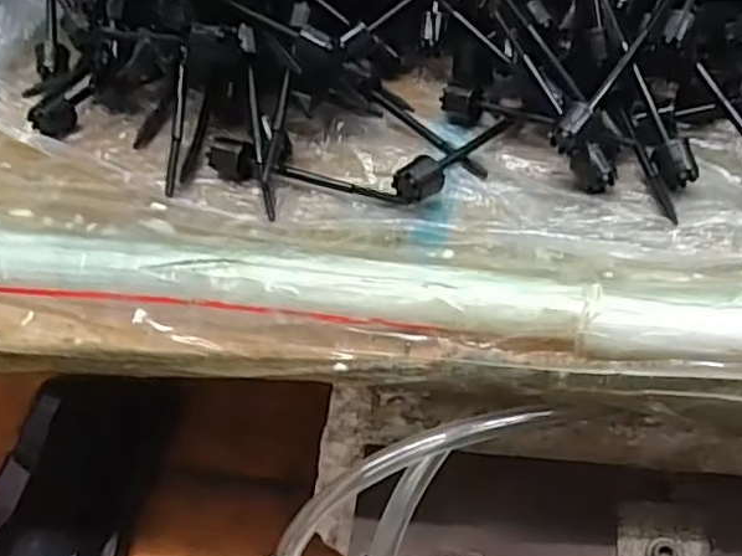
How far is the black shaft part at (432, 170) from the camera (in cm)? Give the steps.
Edge pixels: (392, 177), (514, 123)
Actual span ≈ 5.5 cm
Span in pixels = sqrt((514 - 392)^2 + (177 - 123)^2) = 133 px
Focal length ≈ 730 px
Distance = focal length * actual span / span in pixels = 730 * 5.5 / 133 = 30.2 cm
